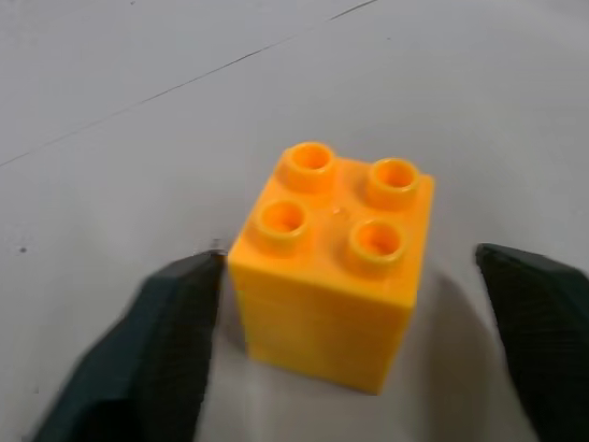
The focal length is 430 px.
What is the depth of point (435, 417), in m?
0.095
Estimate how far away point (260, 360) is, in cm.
9.9
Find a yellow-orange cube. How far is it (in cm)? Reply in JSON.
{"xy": [327, 254], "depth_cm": 7.9}
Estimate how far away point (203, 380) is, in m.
0.088
